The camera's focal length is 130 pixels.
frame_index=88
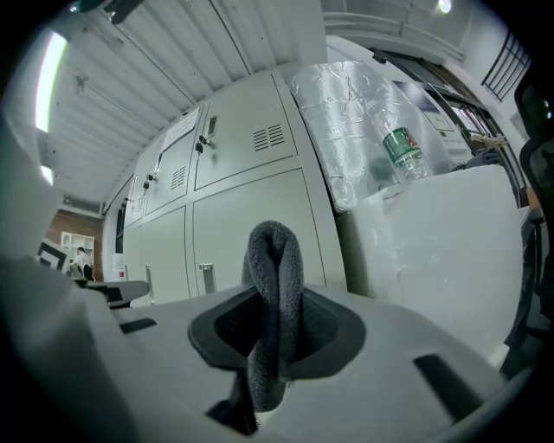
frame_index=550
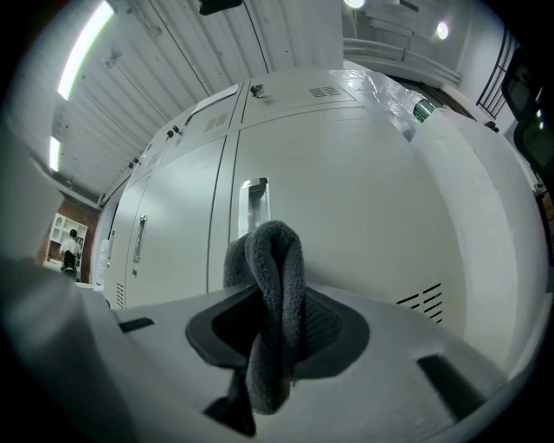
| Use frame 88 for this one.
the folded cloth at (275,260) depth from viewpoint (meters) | 0.098 |
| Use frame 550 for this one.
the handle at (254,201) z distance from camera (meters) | 0.165 |
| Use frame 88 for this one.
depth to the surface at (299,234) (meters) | 0.208 |
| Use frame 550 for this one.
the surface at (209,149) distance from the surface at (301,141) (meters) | 0.191 |
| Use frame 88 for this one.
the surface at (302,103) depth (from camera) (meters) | 0.335 |
